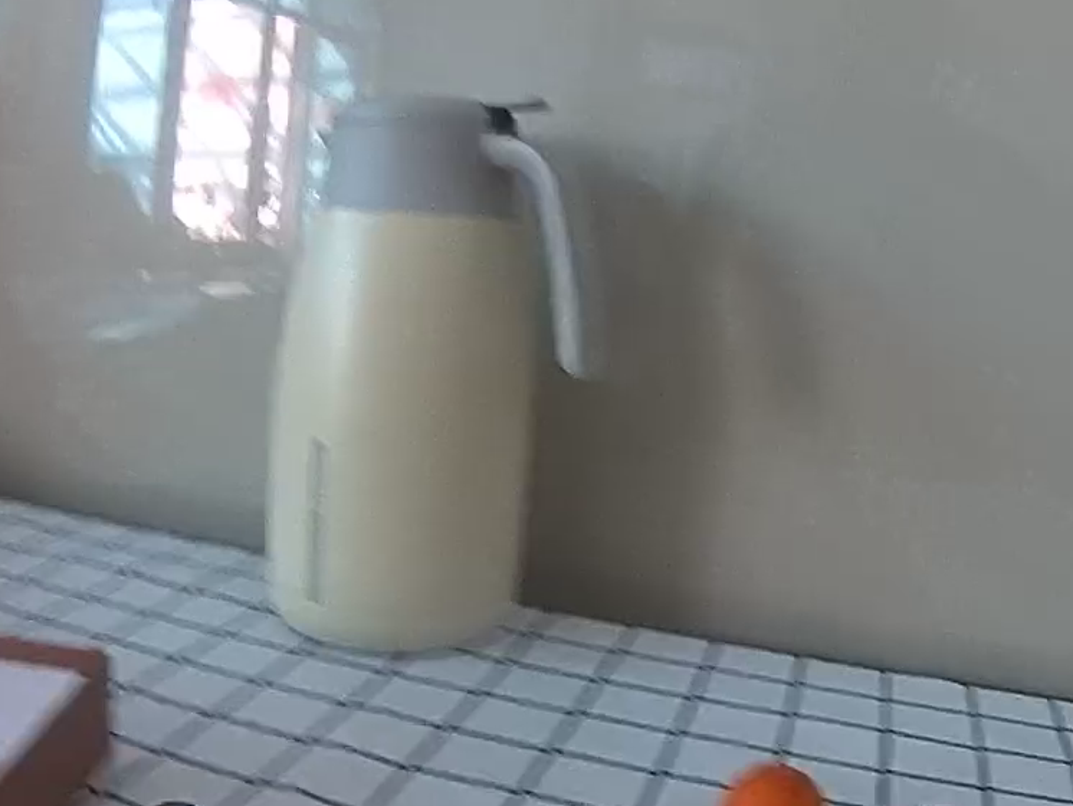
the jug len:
10.6 inches.
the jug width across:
5.1 inches.
